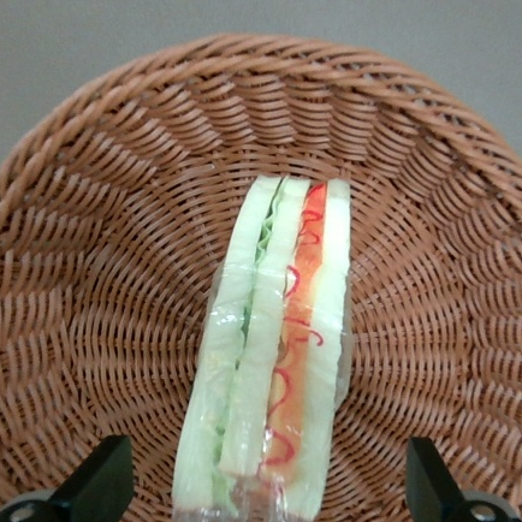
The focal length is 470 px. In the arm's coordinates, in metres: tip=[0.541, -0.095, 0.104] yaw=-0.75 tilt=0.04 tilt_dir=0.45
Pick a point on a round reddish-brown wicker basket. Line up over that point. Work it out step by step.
Round reddish-brown wicker basket: at (64, 241)
Going straight down, the gripper lands at: (272, 444)
Gap right in the image ≈ -0.106 m
Gap up in the image ≈ 0.072 m
Image right, in the arm's axes = (cos(yaw), sin(yaw)) = (cos(-0.75), sin(-0.75)) = (0.732, -0.682)
Image up, in the arm's axes = (-sin(yaw), cos(yaw)) = (0.682, 0.732)
Move = gap right * image right + gap up * image up = -0.106 * (0.732, -0.682) + 0.072 * (0.682, 0.732) = (-0.028, 0.125) m
Target = tip + move = (0.541, -0.095) + (-0.028, 0.125) = (0.513, 0.030) m
Distance to move = sqrt((-0.028)^2 + 0.125^2) = 0.128 m
Lined up to begin with (within 0.02 m)? 0.128 >= 0.02, so no
